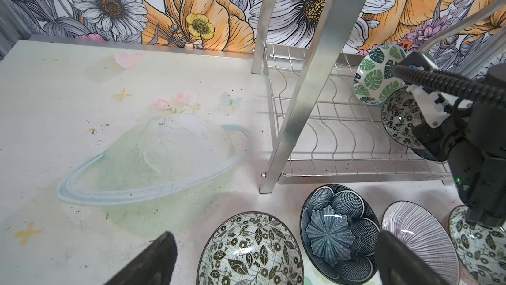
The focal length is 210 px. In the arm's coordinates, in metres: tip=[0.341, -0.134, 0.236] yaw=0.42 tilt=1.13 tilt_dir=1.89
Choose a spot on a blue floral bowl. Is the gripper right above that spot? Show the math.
Blue floral bowl: pixel (340, 229)
Going straight down, the gripper lands at: (240, 280)
Offset right in the image ≈ 0.146 m
Offset up in the image ≈ 0.059 m
Image right, in the arm's axes = (cos(yaw), sin(yaw)) = (cos(0.42), sin(0.42)) = (0.913, 0.408)
Image up, in the arm's axes = (-sin(yaw), cos(yaw)) = (-0.408, 0.913)
Move = offset right · image right + offset up · image up = 0.146 · (0.913, 0.408) + 0.059 · (-0.408, 0.913) = (0.109, 0.113) m
New position = tip + move = (0.341, -0.134) + (0.109, 0.113) = (0.450, -0.021) m
Length of the move = √(0.109² + 0.113²) = 0.157 m
Lined up (within 0.02 m)? 0.157 ≥ 0.02, so no
